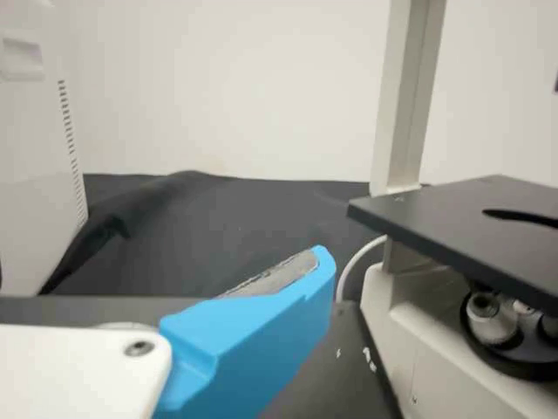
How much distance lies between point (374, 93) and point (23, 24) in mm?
781

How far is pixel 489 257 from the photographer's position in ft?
0.658

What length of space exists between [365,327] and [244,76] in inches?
35.77

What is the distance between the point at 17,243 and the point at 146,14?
76.3cm

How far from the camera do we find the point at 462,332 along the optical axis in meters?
0.289

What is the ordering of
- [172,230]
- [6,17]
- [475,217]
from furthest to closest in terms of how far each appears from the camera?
[172,230], [6,17], [475,217]

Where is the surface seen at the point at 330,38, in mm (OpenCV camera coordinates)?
(129, -435, 978)

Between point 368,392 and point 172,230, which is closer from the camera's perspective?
point 368,392

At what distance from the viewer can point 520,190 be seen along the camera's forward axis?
0.314 meters

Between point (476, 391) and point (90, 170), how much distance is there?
118.8cm

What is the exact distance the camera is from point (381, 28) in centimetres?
95.8

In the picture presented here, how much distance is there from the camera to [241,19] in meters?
0.986

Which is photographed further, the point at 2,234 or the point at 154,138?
the point at 154,138

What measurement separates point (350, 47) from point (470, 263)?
898 millimetres

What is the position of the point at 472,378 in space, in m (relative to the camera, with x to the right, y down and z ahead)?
(0.128, 0.112, 0.254)

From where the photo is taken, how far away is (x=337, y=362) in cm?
21.8

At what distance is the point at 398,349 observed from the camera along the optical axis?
31.1cm

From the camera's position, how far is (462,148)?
998mm

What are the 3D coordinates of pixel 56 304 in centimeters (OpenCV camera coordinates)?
(-16.7, 7.1, 28.7)

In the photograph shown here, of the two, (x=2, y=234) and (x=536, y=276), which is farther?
(x=2, y=234)

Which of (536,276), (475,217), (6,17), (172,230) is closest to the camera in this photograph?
(536,276)

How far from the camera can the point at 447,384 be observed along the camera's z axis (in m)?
0.273

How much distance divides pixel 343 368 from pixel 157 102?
40.44 inches
